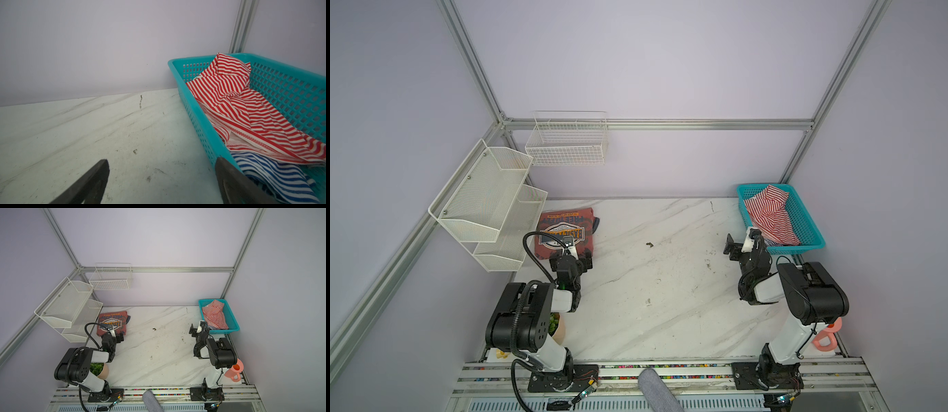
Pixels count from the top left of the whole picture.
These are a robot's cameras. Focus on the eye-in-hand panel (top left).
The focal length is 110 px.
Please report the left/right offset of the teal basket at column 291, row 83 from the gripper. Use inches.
Right by 10.9 in.
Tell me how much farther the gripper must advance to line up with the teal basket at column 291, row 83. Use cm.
16.5 cm.
